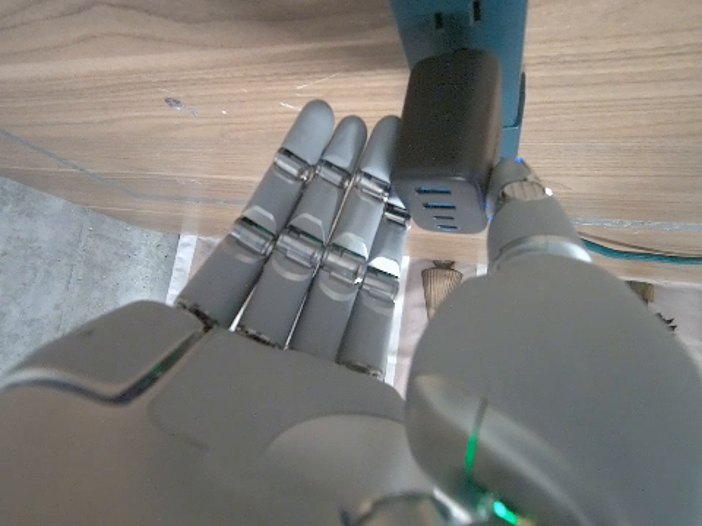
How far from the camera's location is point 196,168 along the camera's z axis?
37.2cm

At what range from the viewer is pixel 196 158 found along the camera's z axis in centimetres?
34.5

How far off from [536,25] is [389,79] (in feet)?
0.247

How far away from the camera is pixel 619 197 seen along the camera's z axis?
1.024ft

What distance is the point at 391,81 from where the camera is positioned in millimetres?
202

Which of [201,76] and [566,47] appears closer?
[566,47]

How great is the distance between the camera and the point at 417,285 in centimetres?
66.4

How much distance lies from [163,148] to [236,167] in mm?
74

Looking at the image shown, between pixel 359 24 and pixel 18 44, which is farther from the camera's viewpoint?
pixel 18 44

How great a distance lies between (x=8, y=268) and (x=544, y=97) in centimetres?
78.2

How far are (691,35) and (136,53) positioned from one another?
293 mm

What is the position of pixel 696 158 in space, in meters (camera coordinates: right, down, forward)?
(0.240, -0.067, 0.243)

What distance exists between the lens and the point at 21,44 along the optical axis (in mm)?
208

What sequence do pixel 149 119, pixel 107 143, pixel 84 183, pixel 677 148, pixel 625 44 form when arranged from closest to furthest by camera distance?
pixel 625 44 < pixel 677 148 < pixel 149 119 < pixel 107 143 < pixel 84 183

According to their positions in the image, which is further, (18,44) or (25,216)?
(25,216)

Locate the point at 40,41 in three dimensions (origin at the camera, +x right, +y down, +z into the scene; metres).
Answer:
(-0.201, -0.132, 0.203)

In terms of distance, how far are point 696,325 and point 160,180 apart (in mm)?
855

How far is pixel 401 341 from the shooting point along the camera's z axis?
2.147 feet

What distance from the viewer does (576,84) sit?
0.189 metres

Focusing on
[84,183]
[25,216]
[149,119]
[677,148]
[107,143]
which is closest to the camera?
[677,148]

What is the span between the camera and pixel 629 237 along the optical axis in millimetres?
407

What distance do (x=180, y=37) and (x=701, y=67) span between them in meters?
0.272

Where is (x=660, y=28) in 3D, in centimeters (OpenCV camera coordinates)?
(13.5, -9.5, 15.4)
